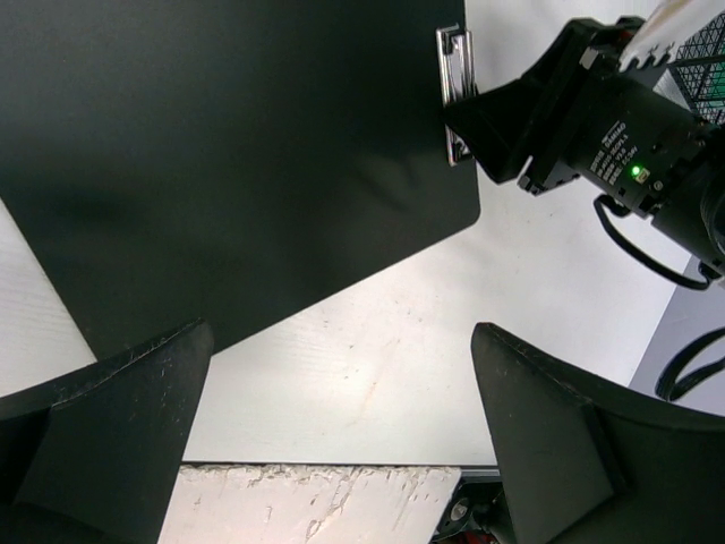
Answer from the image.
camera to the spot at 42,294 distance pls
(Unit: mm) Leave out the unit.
226

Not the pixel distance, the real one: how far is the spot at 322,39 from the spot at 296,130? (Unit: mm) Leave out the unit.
56

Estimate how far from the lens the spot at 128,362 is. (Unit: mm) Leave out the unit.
103

